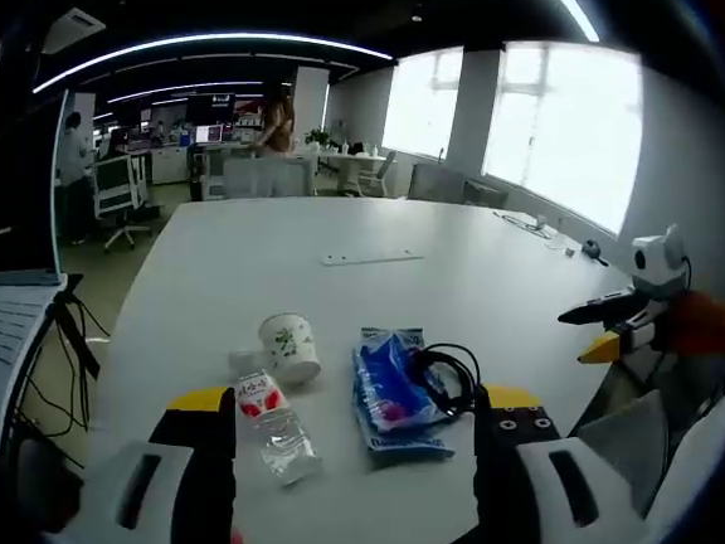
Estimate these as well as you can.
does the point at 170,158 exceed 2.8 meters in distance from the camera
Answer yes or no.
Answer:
Yes.
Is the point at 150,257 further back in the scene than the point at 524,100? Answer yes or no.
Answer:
No.
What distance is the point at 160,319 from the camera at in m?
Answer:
0.36 meters.
